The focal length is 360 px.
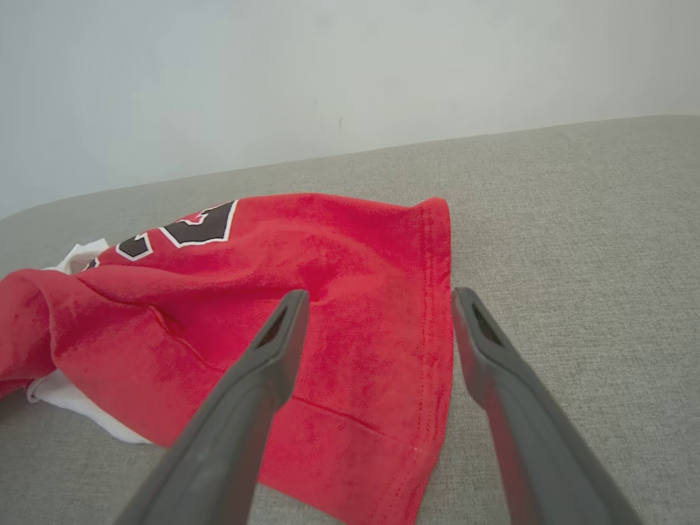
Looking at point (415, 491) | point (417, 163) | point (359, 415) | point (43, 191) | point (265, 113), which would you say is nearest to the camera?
point (415, 491)

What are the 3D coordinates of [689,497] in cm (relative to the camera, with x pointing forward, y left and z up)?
(11.7, -13.7, -9.5)

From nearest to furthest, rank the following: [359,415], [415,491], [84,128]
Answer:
[415,491], [359,415], [84,128]

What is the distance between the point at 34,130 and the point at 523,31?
0.851m

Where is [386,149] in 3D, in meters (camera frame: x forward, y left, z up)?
(0.430, -0.043, 0.132)

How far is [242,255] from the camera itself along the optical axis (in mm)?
224

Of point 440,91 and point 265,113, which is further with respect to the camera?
point 265,113

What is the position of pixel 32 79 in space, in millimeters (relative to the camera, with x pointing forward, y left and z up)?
(662, 534, 307)

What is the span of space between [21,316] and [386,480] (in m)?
0.214

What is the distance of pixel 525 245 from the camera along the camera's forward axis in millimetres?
235

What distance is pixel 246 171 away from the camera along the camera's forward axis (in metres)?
0.467

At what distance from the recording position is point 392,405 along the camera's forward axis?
6.86 inches

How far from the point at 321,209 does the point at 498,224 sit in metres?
0.129

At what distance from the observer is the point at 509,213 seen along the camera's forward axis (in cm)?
26.6

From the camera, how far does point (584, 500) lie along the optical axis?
47 mm

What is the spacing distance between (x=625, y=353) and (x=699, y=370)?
0.109 ft

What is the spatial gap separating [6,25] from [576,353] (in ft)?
2.960

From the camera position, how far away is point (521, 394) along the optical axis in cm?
6.8

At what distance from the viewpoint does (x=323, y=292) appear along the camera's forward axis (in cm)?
22.0

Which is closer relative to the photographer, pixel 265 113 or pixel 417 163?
pixel 417 163

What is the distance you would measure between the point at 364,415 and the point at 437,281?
95 mm

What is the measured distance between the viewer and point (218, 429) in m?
0.067
